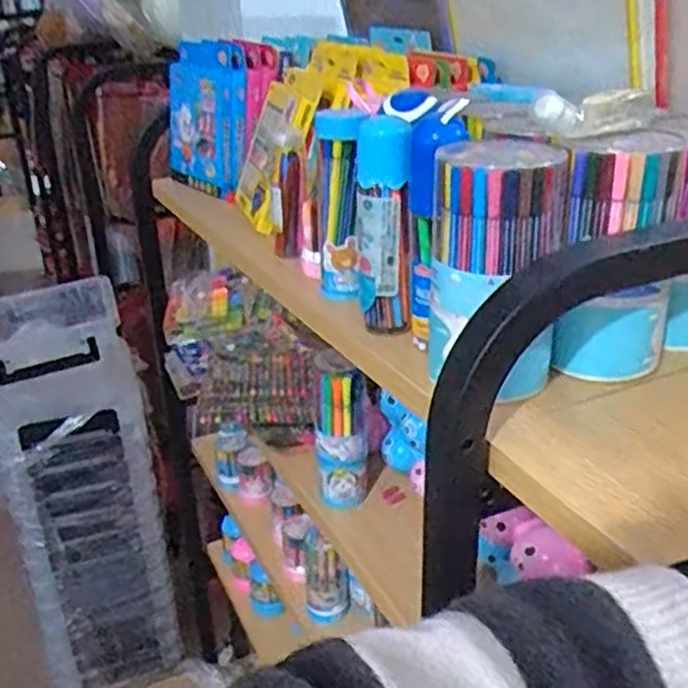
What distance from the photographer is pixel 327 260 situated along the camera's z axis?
71.7 centimetres

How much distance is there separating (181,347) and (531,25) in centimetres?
63.0

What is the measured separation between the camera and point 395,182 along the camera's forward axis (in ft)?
1.977

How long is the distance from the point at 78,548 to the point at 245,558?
0.978ft

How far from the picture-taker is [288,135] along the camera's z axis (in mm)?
815

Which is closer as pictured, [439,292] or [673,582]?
[673,582]

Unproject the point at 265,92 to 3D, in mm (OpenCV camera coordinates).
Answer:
(-106, -339, 1033)

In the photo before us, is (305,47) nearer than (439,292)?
No

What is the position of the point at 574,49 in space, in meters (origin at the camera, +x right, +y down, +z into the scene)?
(0.239, -0.305, 0.794)

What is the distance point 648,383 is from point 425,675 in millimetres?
367

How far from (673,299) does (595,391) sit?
0.329 ft

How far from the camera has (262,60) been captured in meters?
1.038

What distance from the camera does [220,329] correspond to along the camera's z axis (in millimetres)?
1168

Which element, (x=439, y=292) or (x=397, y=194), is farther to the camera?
(x=397, y=194)

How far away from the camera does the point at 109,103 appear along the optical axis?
7.412ft

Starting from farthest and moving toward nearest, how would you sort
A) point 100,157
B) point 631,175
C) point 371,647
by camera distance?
point 100,157
point 631,175
point 371,647

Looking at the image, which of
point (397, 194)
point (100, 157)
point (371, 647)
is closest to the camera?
point (371, 647)

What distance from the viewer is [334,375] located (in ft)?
2.520

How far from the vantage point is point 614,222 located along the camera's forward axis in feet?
1.738

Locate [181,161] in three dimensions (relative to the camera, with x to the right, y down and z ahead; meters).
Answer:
(-0.245, -0.274, 1.150)

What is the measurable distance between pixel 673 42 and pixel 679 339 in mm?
276

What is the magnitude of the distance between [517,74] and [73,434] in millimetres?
853

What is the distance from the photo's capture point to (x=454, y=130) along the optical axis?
21.92 inches
